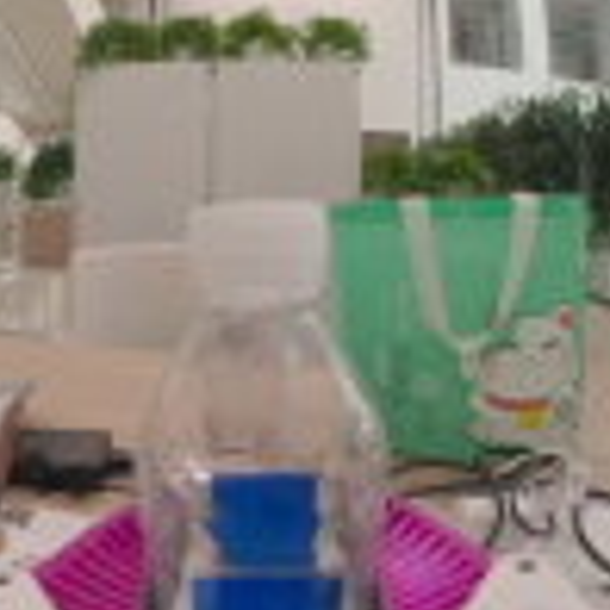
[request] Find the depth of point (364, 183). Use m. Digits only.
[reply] 2.97
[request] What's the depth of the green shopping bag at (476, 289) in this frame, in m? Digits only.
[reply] 0.48
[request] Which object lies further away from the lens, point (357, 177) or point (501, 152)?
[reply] point (501, 152)
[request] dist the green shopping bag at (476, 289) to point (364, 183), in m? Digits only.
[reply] 2.59
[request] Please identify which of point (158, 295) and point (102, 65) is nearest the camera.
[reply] point (158, 295)
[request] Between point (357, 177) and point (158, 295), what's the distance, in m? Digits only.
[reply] 2.11
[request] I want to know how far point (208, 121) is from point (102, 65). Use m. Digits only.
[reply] 0.72
